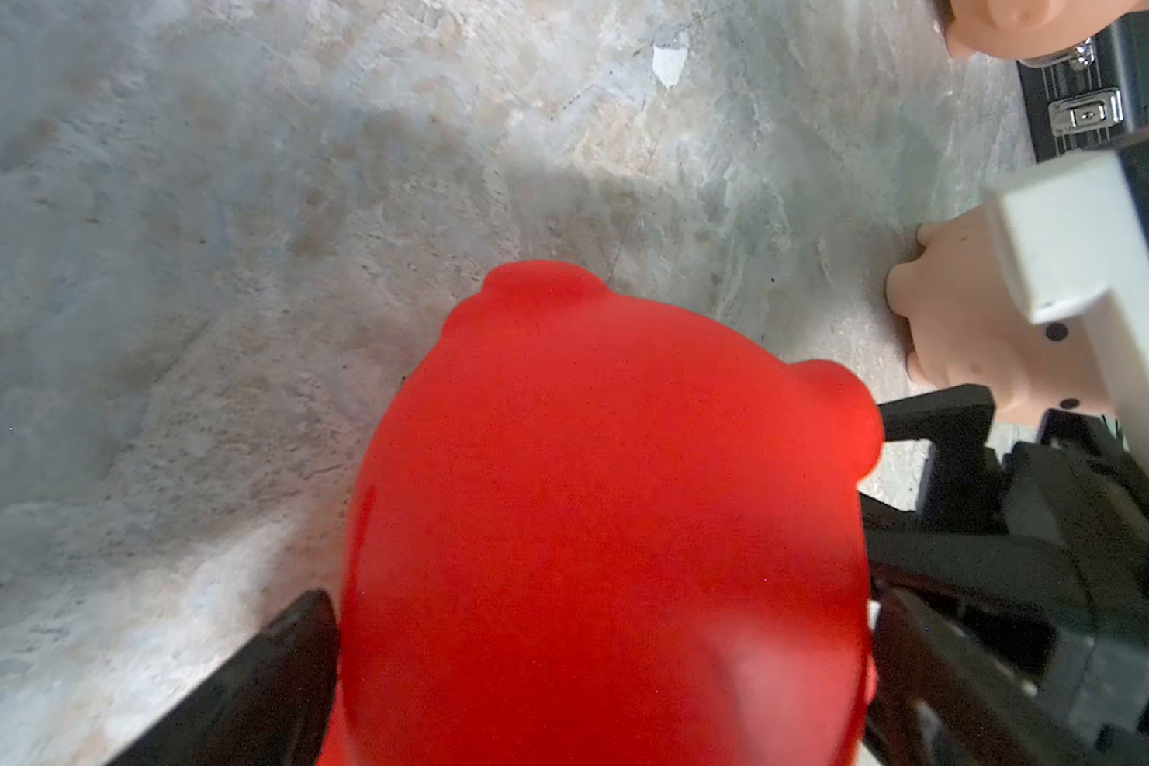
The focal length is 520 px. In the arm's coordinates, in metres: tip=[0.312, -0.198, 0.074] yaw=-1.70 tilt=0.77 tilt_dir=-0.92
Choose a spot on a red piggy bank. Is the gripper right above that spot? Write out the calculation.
Red piggy bank: pixel (606, 600)
Spot straight below the gripper: (598, 609)
Gap right in the picture ≈ -0.008 m
Gap up in the picture ≈ 0.010 m
Picture right, in the arm's axes = (cos(yaw), sin(yaw)) = (cos(-1.70), sin(-1.70)) = (-0.129, -0.992)
Picture up, in the arm's axes = (-sin(yaw), cos(yaw)) = (0.992, -0.129)
Move = gap right · picture right + gap up · picture up = -0.008 · (-0.129, -0.992) + 0.010 · (0.992, -0.129) = (0.011, 0.007) m
New position = tip + move = (0.312, -0.198) + (0.011, 0.007) = (0.323, -0.191) m
Distance to move = √(0.011² + 0.007²) = 0.013 m
Lined up (within 0.02 m)? 0.013 < 0.02, so yes
